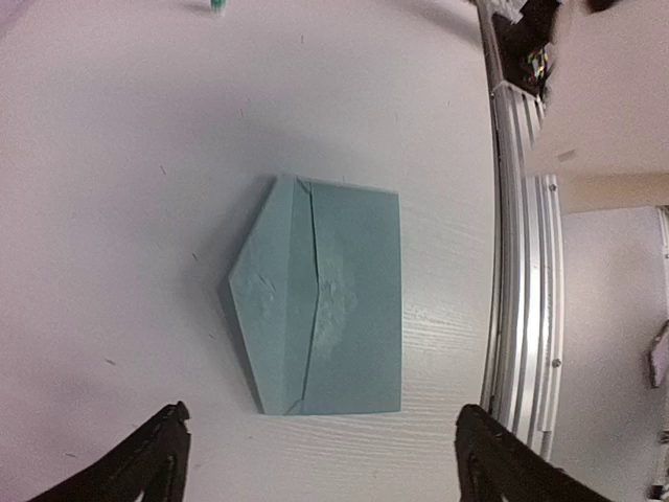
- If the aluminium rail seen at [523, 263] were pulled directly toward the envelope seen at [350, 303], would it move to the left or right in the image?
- left
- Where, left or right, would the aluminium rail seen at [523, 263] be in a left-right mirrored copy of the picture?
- left
